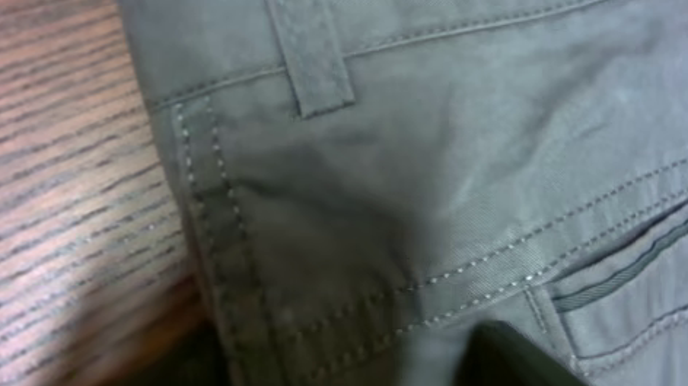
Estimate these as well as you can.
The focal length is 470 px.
Checking: how far is the spot at [10, 34] from my camera right now?
Options: 0.104 m | 0.065 m
Answer: 0.104 m
depth of the spot at [391, 318]
Options: 0.087 m | 0.051 m
Answer: 0.087 m
Say the depth of the spot at [401, 9].
Options: 0.172 m | 0.095 m
Answer: 0.095 m
how far away is the spot at [458, 92] from the camera in this shot
Options: 0.037 m | 0.096 m | 0.060 m | 0.153 m
Answer: 0.096 m
Is it the spot at [298, 278] or the spot at [615, 82] that's farther from the camera?
Options: the spot at [615, 82] | the spot at [298, 278]
Answer: the spot at [615, 82]
